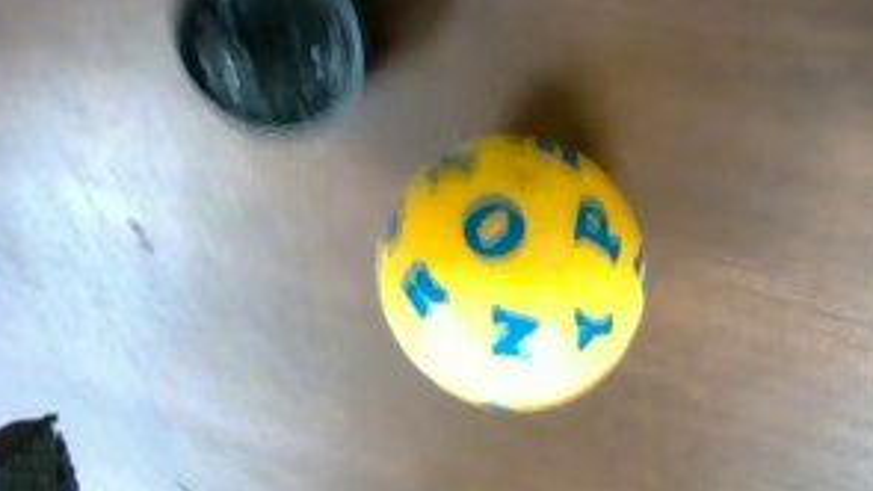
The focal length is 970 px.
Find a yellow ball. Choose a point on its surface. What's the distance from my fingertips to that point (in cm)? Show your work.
Where the fingertips would meet: pixel (526, 469), depth ≈ 9.5 cm
Yellow ball: pixel (510, 258), depth ≈ 20.8 cm
Forward = object depth - fingertip depth = 20.8 - 9.5 = 11.3 cm
Right of the fingertips ≈ -0.5 cm
Down from the fingertips ≈ -0.6 cm
Straight-line distance = √(forward² + right² + down²) = √(11.3² + (-0.5)² + (-0.6)²) = 11.3 cm
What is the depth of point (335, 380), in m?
0.314
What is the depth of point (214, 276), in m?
0.307
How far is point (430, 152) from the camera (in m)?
0.269
